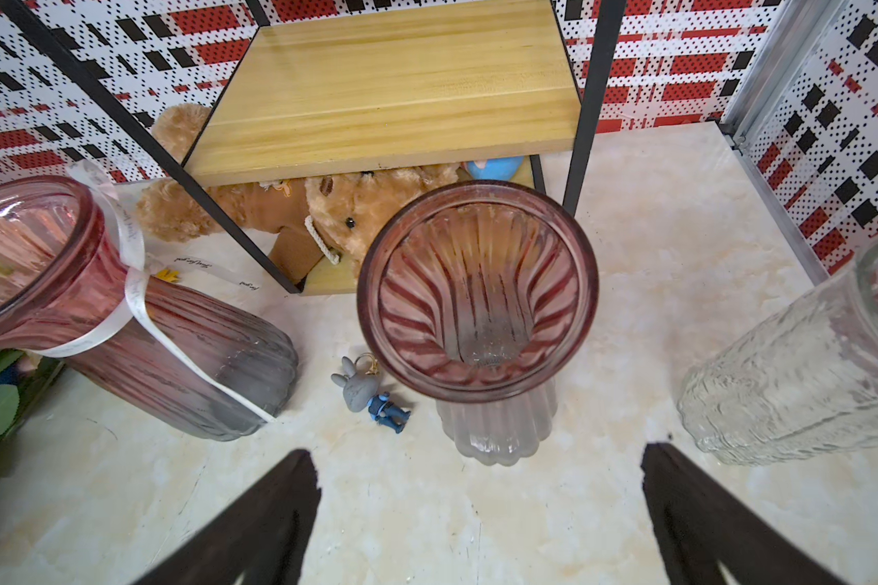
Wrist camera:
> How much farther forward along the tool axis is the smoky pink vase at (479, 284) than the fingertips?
About 11.0 cm.
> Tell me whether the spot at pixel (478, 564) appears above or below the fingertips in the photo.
Below.
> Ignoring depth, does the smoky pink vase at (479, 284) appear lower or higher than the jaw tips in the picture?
Higher.
